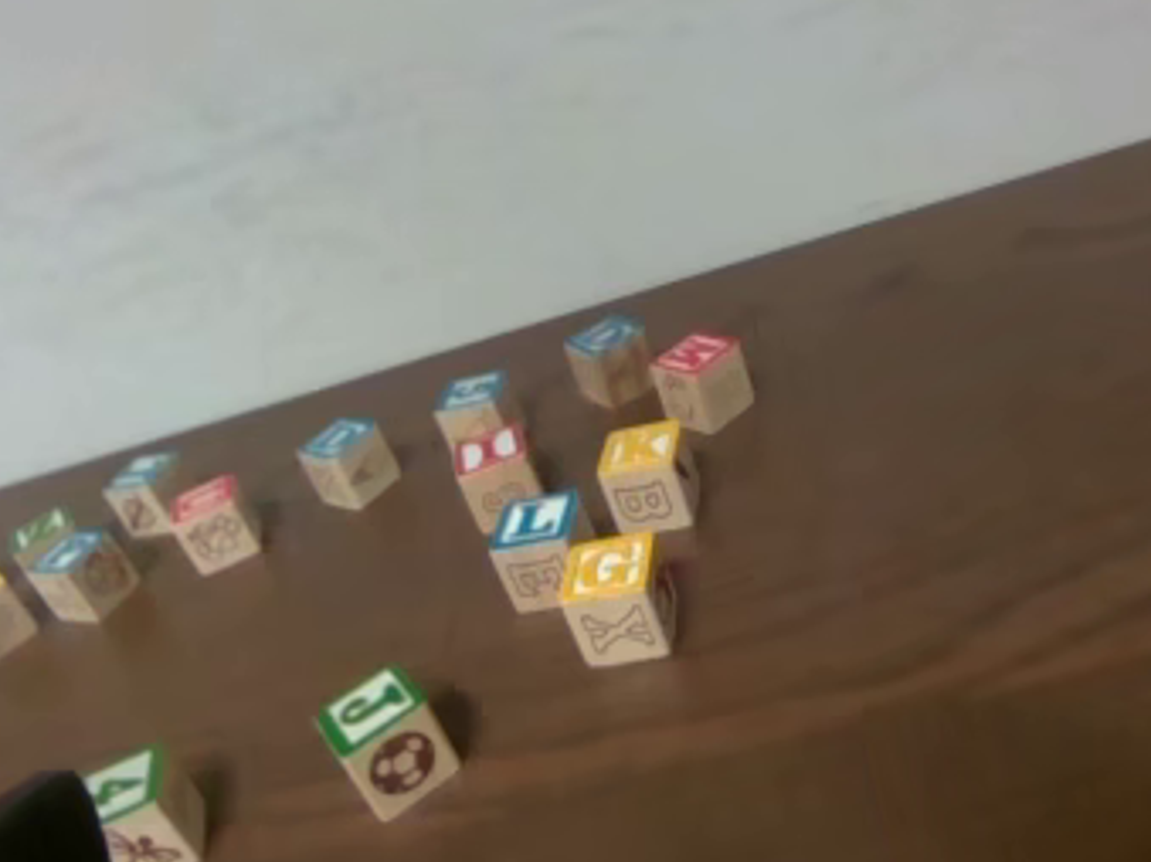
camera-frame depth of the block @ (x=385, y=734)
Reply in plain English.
Estimated at 329 mm.
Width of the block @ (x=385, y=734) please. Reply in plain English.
It's about 29 mm across.
